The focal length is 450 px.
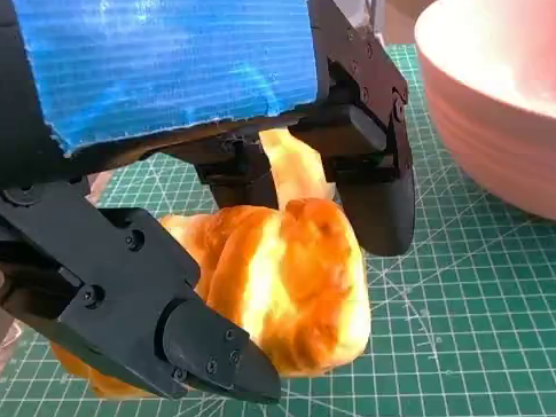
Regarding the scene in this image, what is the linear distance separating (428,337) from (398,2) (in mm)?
2375

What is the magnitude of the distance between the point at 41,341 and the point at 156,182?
126 millimetres

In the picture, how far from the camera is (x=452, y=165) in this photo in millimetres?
296

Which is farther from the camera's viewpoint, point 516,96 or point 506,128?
point 516,96

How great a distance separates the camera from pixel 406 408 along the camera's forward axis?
18.7 cm

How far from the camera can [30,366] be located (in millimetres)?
230

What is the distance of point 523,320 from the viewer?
8.15 inches

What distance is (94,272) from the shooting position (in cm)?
7.7

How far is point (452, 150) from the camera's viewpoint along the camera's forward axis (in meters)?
0.23

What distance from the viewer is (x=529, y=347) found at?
197mm

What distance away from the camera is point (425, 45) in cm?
22.0

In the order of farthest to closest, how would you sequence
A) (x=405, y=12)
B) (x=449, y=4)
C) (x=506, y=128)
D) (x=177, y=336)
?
(x=405, y=12), (x=449, y=4), (x=506, y=128), (x=177, y=336)

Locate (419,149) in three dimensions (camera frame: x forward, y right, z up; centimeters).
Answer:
(31.4, 10.1, 4.2)

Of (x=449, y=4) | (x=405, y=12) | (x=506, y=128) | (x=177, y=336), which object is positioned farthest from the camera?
(x=405, y=12)

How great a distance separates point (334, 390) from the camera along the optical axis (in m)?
0.20

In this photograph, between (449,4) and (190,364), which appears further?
(449,4)

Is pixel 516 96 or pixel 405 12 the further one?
pixel 405 12

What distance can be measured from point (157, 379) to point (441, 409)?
14.4 centimetres

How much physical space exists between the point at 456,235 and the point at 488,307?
49 mm

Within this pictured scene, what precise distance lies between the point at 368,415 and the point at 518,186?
0.413ft

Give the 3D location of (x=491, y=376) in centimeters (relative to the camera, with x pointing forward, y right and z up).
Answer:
(19.1, 9.2, -7.3)

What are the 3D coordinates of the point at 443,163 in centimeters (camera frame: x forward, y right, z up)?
(29.9, 11.3, 3.1)

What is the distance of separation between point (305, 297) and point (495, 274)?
15.0cm
